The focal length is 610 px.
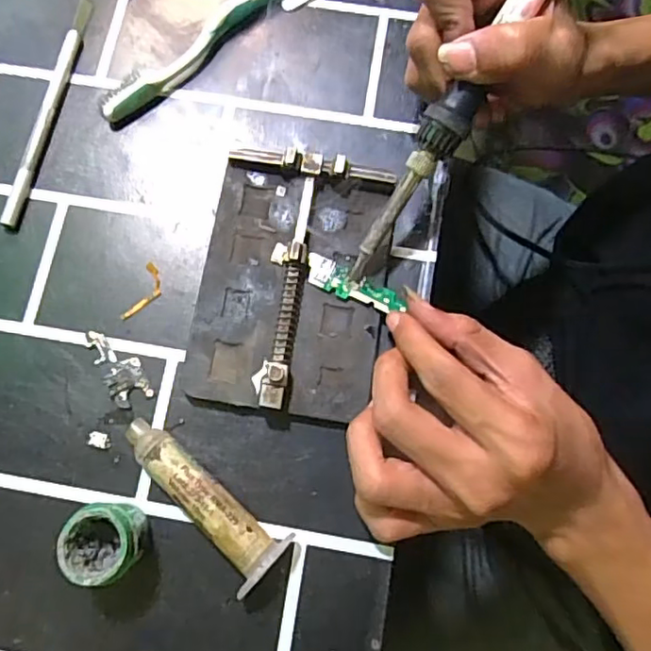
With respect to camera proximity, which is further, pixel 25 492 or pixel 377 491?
pixel 25 492

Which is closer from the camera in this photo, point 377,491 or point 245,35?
point 377,491

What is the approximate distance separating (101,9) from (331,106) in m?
0.146

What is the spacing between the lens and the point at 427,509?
0.261m

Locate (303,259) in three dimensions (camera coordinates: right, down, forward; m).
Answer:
(-0.011, -0.032, 0.289)

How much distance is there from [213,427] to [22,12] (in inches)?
10.40

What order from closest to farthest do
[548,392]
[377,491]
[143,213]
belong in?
[377,491] < [548,392] < [143,213]

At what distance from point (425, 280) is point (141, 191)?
15.5 centimetres

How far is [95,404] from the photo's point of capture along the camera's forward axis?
289 mm

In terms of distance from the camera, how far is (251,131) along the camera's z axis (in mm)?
318

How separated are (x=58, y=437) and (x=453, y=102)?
9.33 inches

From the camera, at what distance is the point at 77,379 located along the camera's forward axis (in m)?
0.291

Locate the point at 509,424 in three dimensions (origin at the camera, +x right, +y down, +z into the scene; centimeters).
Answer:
(7.2, 3.8, 24.4)

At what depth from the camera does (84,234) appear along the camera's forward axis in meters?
0.308

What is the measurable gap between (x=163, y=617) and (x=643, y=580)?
0.220 m

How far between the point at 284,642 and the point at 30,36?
34.2 centimetres

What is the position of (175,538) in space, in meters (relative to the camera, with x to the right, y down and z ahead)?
(-0.068, 0.095, 0.280)

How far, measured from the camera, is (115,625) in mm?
274

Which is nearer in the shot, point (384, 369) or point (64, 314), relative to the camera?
point (384, 369)

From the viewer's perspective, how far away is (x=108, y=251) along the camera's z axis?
12.02 inches

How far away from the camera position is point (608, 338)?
0.471 meters

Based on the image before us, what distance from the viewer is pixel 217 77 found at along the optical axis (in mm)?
320

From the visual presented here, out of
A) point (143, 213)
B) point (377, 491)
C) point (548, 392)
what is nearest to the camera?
point (377, 491)
